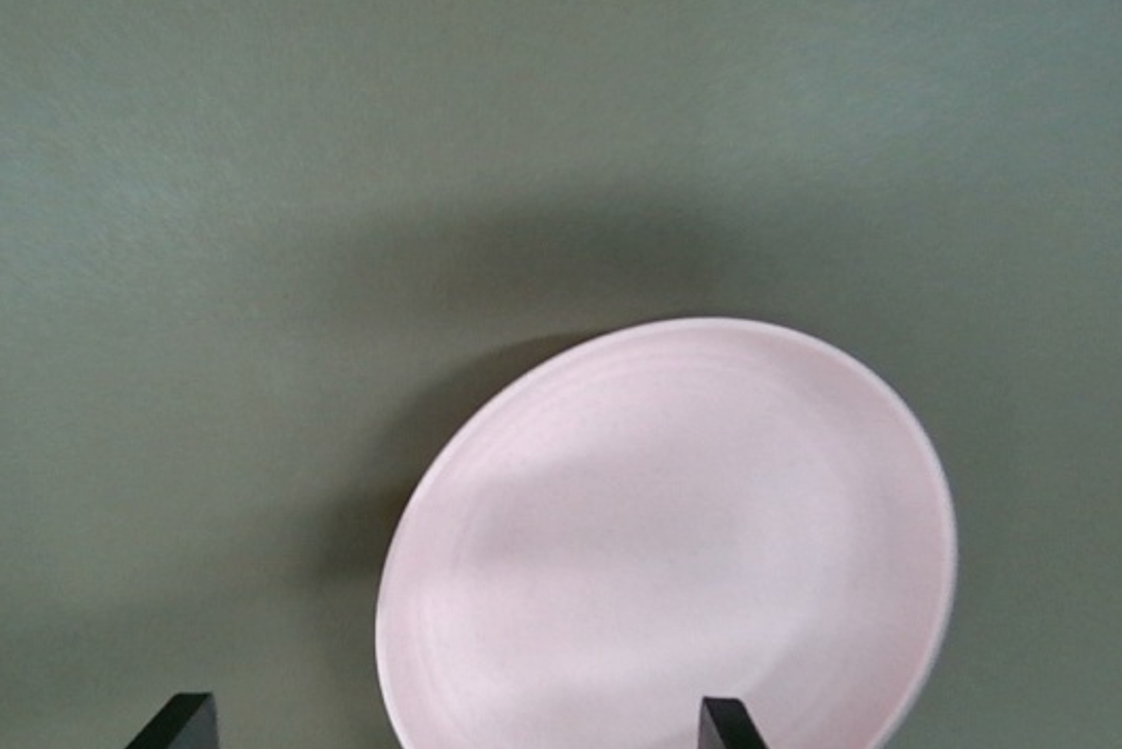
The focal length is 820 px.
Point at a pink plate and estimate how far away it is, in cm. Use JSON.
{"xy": [667, 589], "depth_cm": 30.1}
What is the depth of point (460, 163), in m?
0.254
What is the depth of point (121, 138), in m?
0.236
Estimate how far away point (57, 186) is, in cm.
23.6
